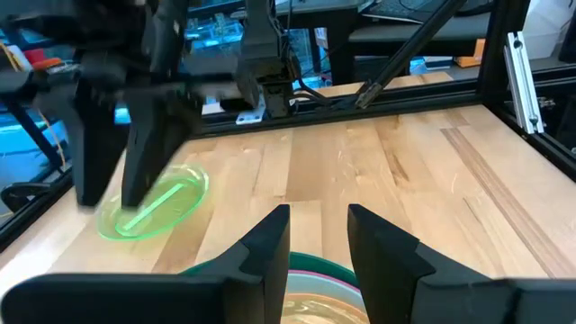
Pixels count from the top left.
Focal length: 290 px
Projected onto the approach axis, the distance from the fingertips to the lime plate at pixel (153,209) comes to 27 cm.
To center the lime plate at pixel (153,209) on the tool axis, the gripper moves 21 cm left and 15 cm down.
